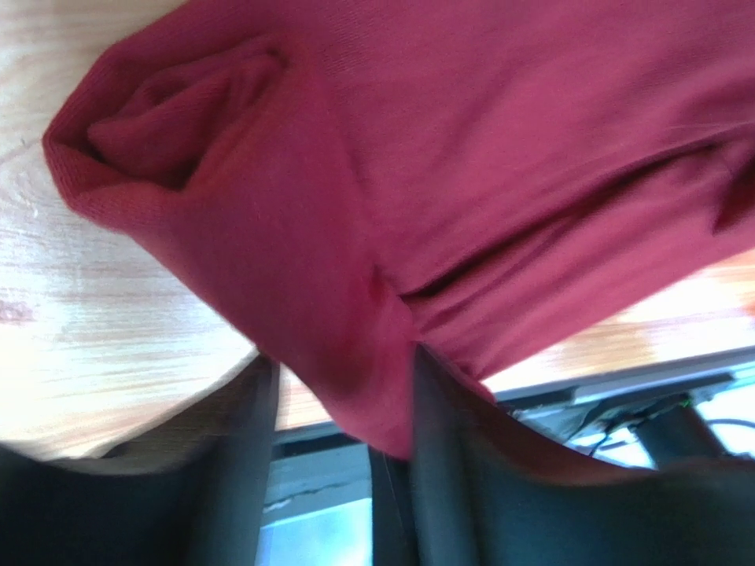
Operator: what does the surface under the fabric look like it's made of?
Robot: light wood
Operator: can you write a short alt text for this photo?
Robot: a dark red piece of clothing lies on a light wooden surface, with blurry dark gripper fingers in front.
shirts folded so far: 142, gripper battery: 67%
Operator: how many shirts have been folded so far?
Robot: 142 shirts
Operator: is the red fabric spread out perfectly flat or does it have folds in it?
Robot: it has folds in it
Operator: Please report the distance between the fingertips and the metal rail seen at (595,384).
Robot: 320 millimeters
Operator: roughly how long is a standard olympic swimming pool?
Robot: an olympic swimming pool is 50 metres long.
